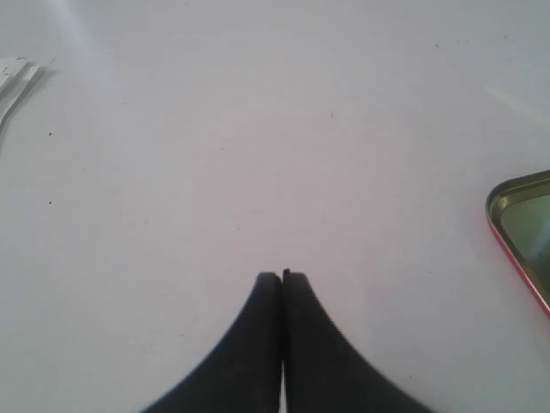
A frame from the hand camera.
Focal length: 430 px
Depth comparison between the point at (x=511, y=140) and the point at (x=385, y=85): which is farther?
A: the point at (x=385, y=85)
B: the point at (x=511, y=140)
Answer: A
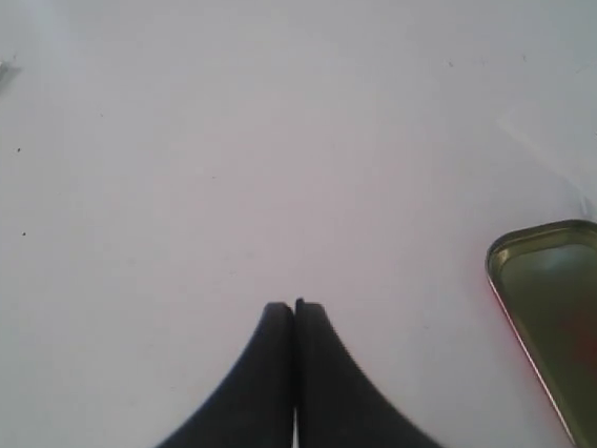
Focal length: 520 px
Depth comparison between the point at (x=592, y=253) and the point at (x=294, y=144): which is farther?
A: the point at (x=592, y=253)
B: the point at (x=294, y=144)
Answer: B
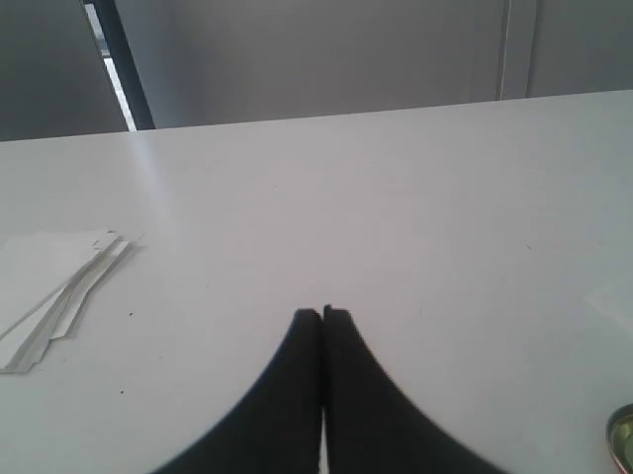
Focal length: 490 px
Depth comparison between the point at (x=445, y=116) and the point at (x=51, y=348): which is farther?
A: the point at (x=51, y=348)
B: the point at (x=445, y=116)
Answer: B
